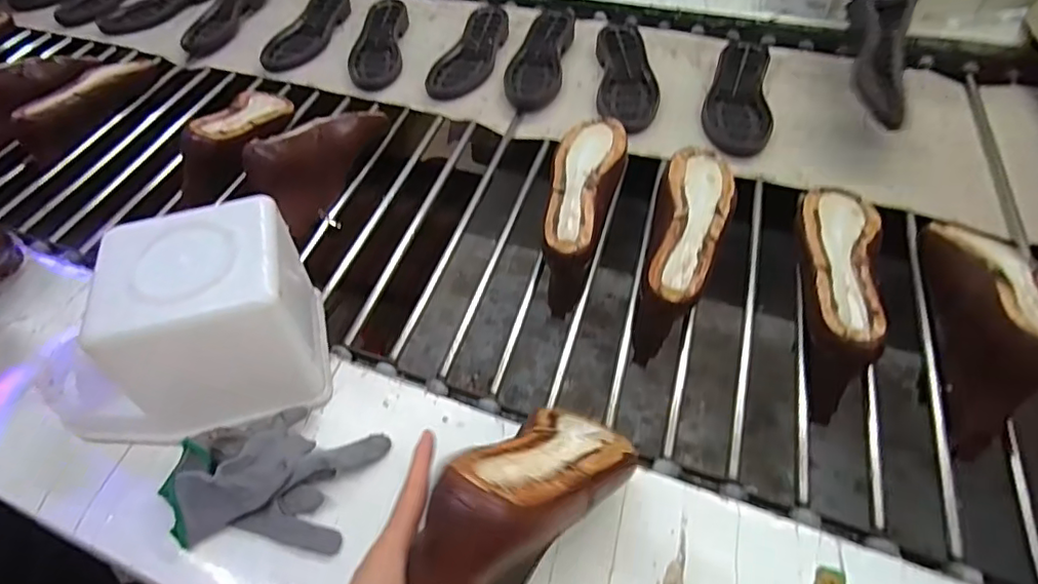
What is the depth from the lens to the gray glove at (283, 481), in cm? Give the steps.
Opposite edges: (183, 443), (386, 454)
Physical size across the view ≈ 17.3 cm
Size in the image = √((386 - 183)² + (454 - 443)²) = 203 px
Focal length ≈ 580 px
Distance = focal length · physical size / size in the image = 580 · 17.3 / 203 = 49.4 cm
